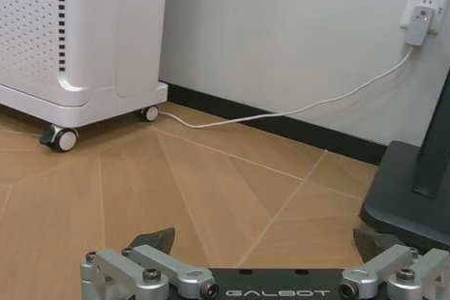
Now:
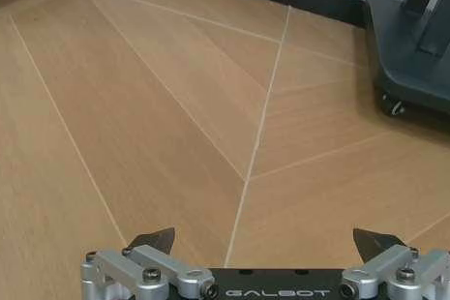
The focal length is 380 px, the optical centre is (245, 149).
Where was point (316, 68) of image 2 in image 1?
[328, 202]
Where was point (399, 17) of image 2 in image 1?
[413, 162]
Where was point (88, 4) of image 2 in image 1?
[156, 145]
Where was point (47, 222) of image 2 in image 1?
[63, 290]
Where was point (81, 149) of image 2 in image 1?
[106, 245]
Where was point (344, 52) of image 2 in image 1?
[362, 191]
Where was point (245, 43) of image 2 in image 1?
[270, 178]
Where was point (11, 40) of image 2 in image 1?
[92, 168]
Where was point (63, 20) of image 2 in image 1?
[133, 156]
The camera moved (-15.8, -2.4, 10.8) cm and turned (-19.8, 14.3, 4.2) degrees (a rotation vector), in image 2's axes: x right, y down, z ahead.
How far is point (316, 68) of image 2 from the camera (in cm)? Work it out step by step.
Same point in image 1: (328, 202)
Lens distortion: small
Corrected for the turn = (328, 202) rotated by (19.8, -14.3, -4.2) degrees = (230, 66)
Disparity in x = 230 − 316 = -86 px
Pixels from centre = 230 − 245 = -15 px
Depth = (focal length × move right − pixels from centre × move ahead) / disparity = (380 × (-15.8) − (-15) × 10.8) / (-86) = (-6004 − (-162)) / (-86) = -5842 / (-86) = 67.9 cm
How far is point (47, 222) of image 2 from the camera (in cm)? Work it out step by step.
Same point in image 1: (63, 290)
Lens distortion: small
Corrected for the turn = (63, 290) rotated by (19.8, -14.3, -4.2) degrees = (-44, 180)
Disparity in x = -44 − 47 = -91 px
Pixels from centre = -44 − 245 = -289 px
Depth = (focal length × move right − pixels from centre × move ahead) / disparity = (380 × (-15.8) − (-289) × 10.8) / (-91) = (-6004 − (-3121.2)) / (-91) = -2882.8 / (-91) = 31.7 cm
